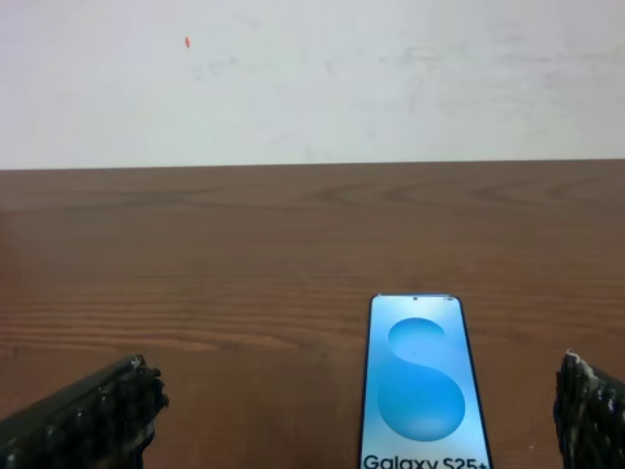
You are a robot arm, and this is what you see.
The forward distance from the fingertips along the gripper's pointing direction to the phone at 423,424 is 107 millimetres.
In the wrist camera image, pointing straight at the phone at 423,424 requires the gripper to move down.
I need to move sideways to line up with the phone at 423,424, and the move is 38 millimetres to the right.
